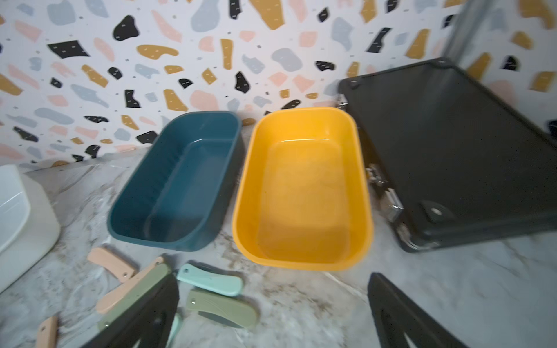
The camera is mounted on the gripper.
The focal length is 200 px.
what's the forward distance to the mustard yellow tub near 301,193 from the fingertips along the gripper's pointing direction
(in cm) Answer in a sentence.
Answer:
Along where the gripper points, the separation between its tips and the mustard yellow tub near 301,193 is 20.9 cm.
do i go right to grab the dark teal tub near 180,186?
Answer:
No
the sage green knife near 221,307 less than 40 cm from the end effector fingertips
Answer:
Yes
In the left-right direction, how far is the mustard yellow tub near 301,193 from the fingers? (in cm) Answer in a sentence.
Answer:
The left/right gap between the gripper fingers and the mustard yellow tub near 301,193 measures 4.1 cm to the right.
gripper to the mint-blue knife near 209,283: go left or go right? Answer in a sentence.
Answer:
To bring the tool in line with the mint-blue knife near 209,283, nudge it left.
How far ahead of your fingertips is the peach-pink knife near 111,263, counting only the way the gripper faces? (in cm) Answer in a sentence.
Answer:
Projected onto the approach axis, the distance from the fingertips to the peach-pink knife near 111,263 comes to 14.6 cm.
How long is a straight line from the fingertips to the black latched case near 452,151? (in cm) Answer in a sentence.
Answer:
The black latched case near 452,151 lies roughly 28.7 cm from the fingertips.
How much approach distance remains between the fingertips and the mint-blue knife near 209,283? (in cm) Answer in a sentence.
Answer:
In the pointing direction, the distance still to close between the jaws and the mint-blue knife near 209,283 is 10.9 cm.
